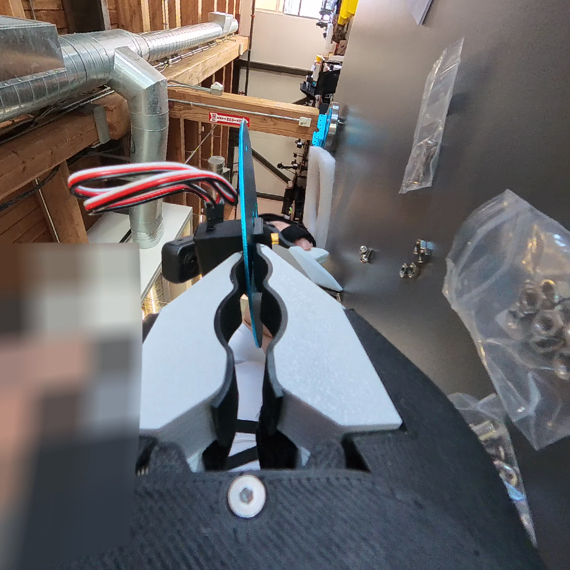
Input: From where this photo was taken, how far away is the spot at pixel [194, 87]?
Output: 3373 mm
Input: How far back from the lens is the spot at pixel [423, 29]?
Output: 207 mm
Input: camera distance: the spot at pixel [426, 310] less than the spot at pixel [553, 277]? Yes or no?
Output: no
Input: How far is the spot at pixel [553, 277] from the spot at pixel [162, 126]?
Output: 3297 mm
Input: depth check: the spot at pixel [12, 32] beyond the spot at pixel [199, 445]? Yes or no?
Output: yes
